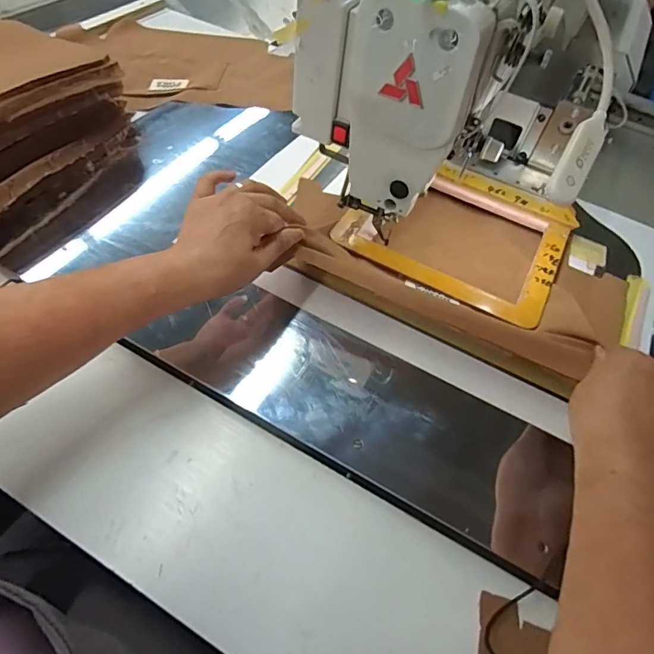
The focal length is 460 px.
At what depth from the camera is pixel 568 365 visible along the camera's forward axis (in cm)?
40.6

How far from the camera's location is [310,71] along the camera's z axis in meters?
0.394

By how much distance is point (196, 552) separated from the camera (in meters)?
0.348

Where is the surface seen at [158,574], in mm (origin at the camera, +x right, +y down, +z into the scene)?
(-123, 180, 334)

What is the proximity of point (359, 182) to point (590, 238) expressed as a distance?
32.2cm

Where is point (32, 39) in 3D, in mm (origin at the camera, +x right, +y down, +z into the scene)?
(-362, -354, 564)

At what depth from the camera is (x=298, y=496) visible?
0.379 metres

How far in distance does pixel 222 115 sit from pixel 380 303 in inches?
16.72

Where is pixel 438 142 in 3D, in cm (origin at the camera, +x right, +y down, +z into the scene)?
(9.2, -15.2, 37.7)

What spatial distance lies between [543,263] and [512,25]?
0.255 metres

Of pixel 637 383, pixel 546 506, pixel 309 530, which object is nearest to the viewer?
pixel 637 383

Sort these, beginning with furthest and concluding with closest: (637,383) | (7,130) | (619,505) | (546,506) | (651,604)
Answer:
(7,130)
(546,506)
(637,383)
(619,505)
(651,604)

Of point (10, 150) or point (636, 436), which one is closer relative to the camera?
point (636, 436)

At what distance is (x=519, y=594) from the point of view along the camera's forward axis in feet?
1.124

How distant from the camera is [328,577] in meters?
0.347

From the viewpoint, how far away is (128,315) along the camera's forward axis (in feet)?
1.117

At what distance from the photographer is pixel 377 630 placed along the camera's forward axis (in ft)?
1.091

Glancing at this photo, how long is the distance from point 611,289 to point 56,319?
556mm

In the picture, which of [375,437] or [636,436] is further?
[375,437]

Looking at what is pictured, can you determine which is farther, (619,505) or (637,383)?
(637,383)

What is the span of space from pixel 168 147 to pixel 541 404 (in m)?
0.610

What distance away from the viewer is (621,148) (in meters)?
0.698

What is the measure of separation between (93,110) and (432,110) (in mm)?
425
